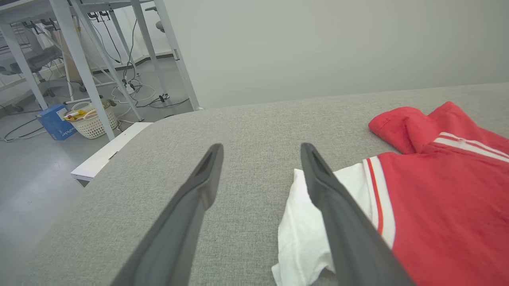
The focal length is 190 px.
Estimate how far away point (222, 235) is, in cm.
19.4
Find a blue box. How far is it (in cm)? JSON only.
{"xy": [53, 122], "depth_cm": 118.4}
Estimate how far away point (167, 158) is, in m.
0.314
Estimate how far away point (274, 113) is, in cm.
37.5
